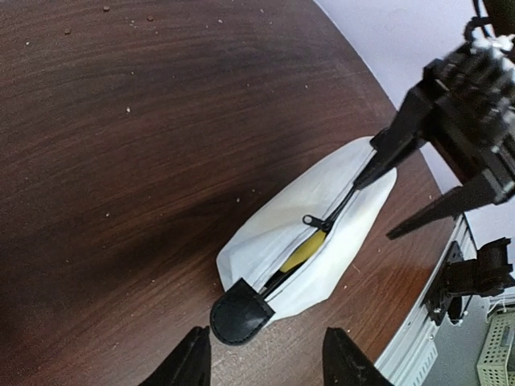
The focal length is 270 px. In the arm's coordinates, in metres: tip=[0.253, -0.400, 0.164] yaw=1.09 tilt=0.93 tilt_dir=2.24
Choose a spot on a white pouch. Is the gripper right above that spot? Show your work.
White pouch: pixel (274, 232)
Going straight down, the gripper lands at: (221, 330)
Offset right in the image ≈ 0.040 m
Offset up in the image ≈ 0.065 m
Image right, in the arm's axes = (cos(yaw), sin(yaw)) = (cos(1.09), sin(1.09)) = (0.462, 0.887)
Image up, in the arm's axes = (-sin(yaw), cos(yaw)) = (-0.887, 0.462)
Move = offset right × image right + offset up × image up = 0.040 × (0.462, 0.887) + 0.065 × (-0.887, 0.462) = (-0.039, 0.066) m
Target = tip + move = (0.253, -0.400) + (-0.039, 0.066) = (0.214, -0.334) m
Length of the move = √((-0.039)² + 0.066²) = 0.077 m
Lined up (within 0.02 m)? 0.077 ≥ 0.02, so no
